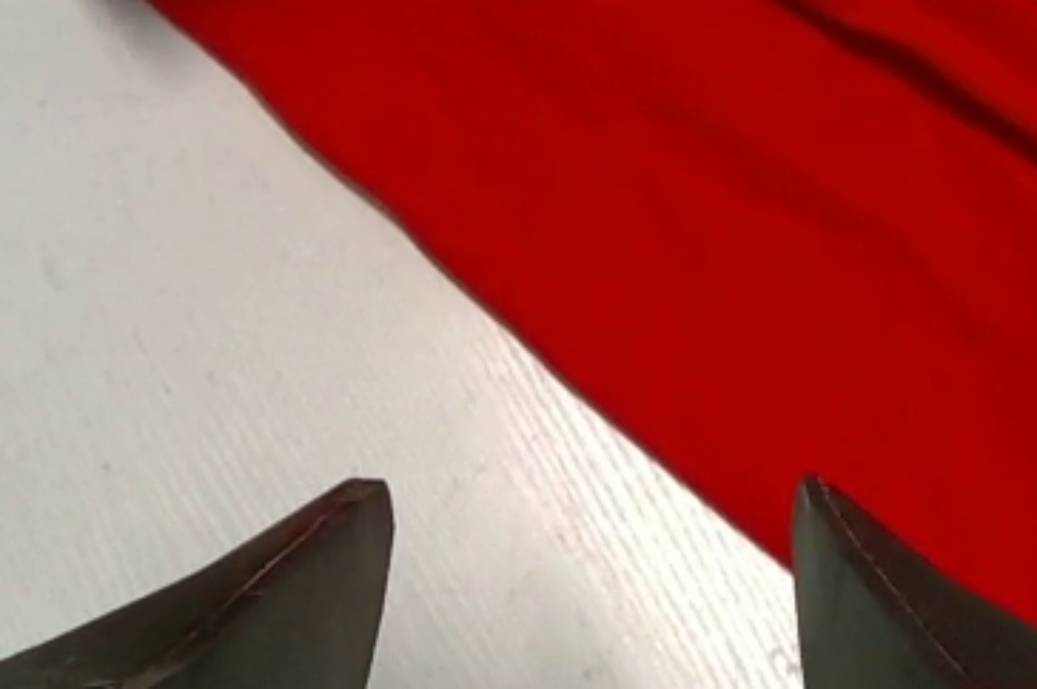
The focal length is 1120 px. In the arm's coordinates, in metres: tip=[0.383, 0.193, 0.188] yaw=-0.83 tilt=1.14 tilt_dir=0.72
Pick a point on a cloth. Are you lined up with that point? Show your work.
Cloth: pixel (810, 197)
Going straight down, the gripper lands at: (591, 599)
Offset right in the picture ≈ 0.064 m
Offset up in the picture ≈ 0.119 m
Picture right, in the arm's axes = (cos(yaw), sin(yaw)) = (cos(-0.83), sin(-0.83)) = (0.675, -0.738)
Picture up, in the arm's axes = (-sin(yaw), cos(yaw)) = (0.738, 0.675)
Move = offset right × picture right + offset up × picture up = 0.064 × (0.675, -0.738) + 0.119 × (0.738, 0.675) = (0.131, 0.033) m
New position = tip + move = (0.383, 0.193) + (0.131, 0.033) = (0.514, 0.226) m
Distance to move = √(0.131² + 0.033²) = 0.135 m
Lined up (within 0.02 m)? 0.135 ≥ 0.02, so no
